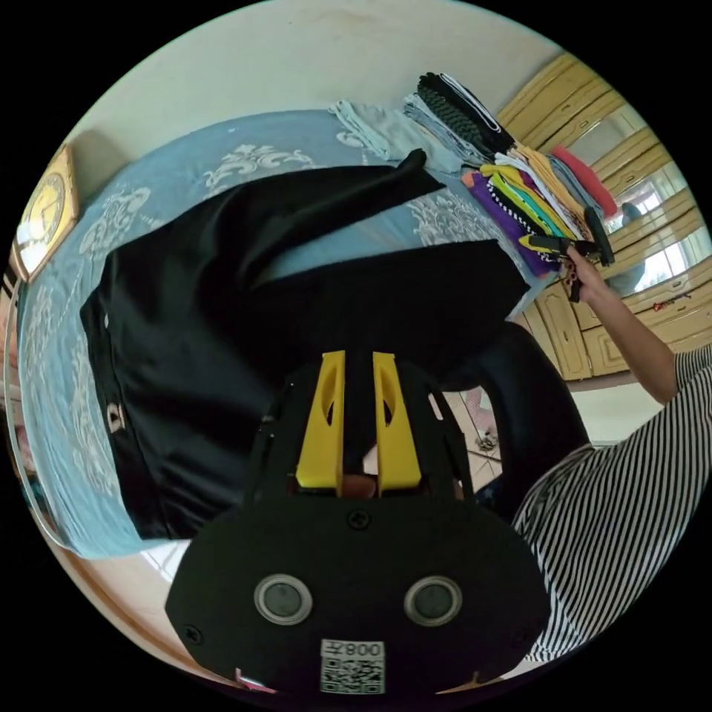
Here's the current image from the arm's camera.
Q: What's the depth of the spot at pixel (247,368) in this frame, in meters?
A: about 0.293 m
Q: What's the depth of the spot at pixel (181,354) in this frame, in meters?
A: about 0.260 m
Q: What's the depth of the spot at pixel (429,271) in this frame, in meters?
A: about 0.442 m
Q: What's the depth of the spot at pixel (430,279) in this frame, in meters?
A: about 0.437 m
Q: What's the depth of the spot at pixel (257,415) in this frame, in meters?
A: about 0.291 m
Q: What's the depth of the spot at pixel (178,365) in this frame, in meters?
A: about 0.258 m
